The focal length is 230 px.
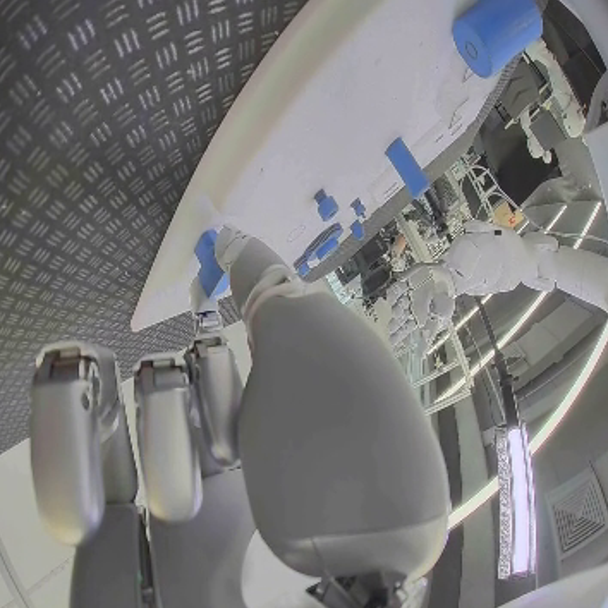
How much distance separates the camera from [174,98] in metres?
0.061

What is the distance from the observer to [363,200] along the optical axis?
297 millimetres

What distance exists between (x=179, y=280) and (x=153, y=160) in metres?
0.095

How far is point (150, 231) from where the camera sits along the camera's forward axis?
10.1 centimetres

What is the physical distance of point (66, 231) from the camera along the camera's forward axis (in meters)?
0.059

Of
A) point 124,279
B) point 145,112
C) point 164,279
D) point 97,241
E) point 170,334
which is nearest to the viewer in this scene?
point 145,112

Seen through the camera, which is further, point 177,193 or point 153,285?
point 153,285

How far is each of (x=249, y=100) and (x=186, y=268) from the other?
0.106m

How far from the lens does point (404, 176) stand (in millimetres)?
157

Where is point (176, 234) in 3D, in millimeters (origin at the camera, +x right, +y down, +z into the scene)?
(-68, -32, 112)

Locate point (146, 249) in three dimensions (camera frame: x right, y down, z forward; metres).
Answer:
(-0.086, -0.026, 0.109)

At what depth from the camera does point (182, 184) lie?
0.314 ft

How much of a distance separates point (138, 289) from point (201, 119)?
0.102m

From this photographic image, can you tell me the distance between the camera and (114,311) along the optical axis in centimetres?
12.4

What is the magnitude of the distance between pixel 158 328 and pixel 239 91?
0.200 metres

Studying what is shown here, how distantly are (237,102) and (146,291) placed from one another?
0.114 meters

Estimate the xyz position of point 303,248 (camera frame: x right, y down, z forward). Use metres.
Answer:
(0.000, -0.058, 0.301)

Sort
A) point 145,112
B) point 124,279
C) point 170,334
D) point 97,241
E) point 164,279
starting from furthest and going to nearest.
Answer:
point 170,334, point 164,279, point 124,279, point 97,241, point 145,112

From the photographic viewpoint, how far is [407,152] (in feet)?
0.506

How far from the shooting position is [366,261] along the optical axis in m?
2.066

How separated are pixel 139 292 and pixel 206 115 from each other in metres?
0.110

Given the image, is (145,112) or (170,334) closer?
(145,112)

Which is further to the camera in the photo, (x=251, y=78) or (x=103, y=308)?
(x=103, y=308)
